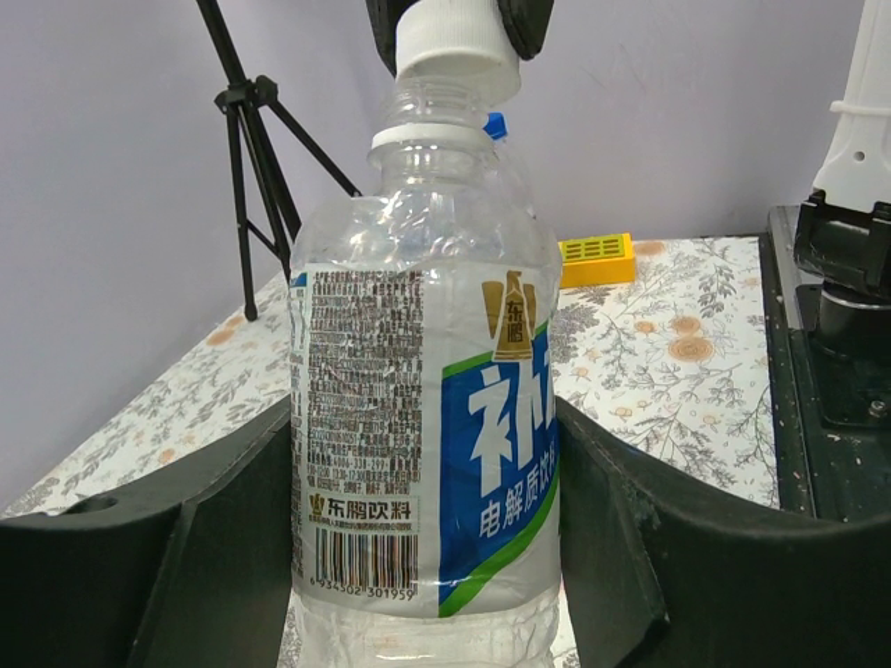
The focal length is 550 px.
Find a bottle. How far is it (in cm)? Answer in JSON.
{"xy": [425, 281], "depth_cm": 10.4}
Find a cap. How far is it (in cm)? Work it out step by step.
Position in the image: (450, 38)
Opposite edges: (397, 52), (515, 52)
Size in pixels = 515 − 397 = 118 px
Actual size ≈ 2.7 cm
Distance = focal length × actual size ÷ size in pixels = 550 × 2.7 ÷ 118 = 12.6 cm
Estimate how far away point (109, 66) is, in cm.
67.3
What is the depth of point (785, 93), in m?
0.613
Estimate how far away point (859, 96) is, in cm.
34.9
